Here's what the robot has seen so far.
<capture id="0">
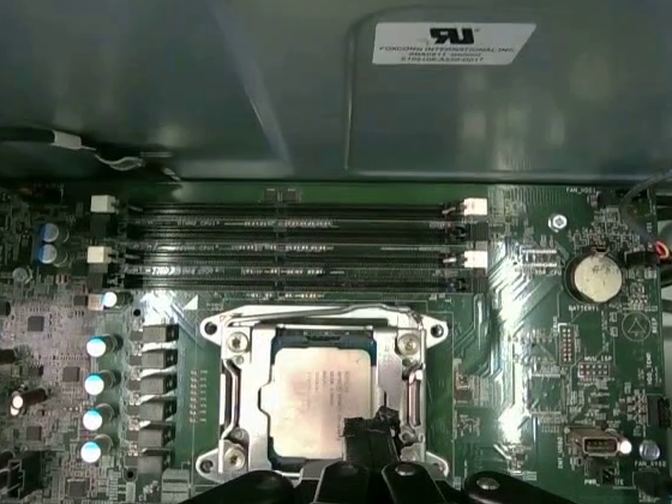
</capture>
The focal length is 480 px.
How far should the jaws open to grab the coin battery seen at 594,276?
0.023 m
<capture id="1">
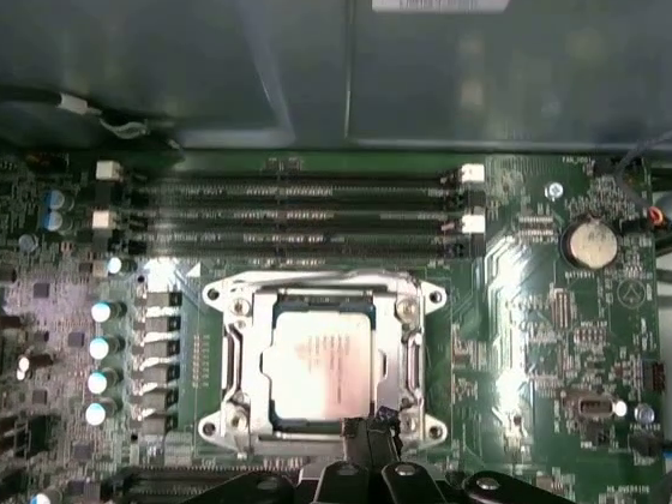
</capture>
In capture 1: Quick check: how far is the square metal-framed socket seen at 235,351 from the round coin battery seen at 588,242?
0.156 m
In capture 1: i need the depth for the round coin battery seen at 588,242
0.201 m
